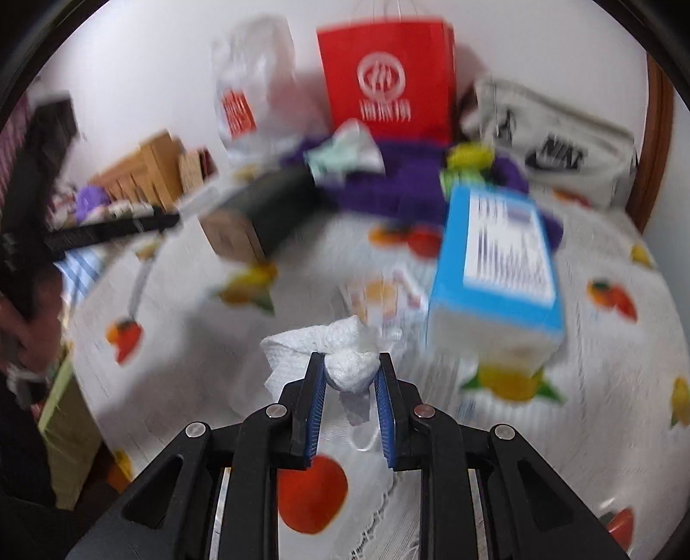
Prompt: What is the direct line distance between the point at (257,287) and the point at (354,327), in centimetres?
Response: 15.9 cm.

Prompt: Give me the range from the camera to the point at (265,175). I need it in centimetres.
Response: 28.8 cm.

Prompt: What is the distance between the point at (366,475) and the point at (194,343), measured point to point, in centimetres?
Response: 18.1 cm.

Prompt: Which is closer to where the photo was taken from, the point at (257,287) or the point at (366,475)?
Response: The point at (366,475).

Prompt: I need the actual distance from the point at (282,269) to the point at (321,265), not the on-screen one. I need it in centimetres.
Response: 4.0 cm.

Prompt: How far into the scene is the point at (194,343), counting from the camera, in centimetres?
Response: 20.8 cm.

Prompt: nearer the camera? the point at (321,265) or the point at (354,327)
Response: The point at (354,327).

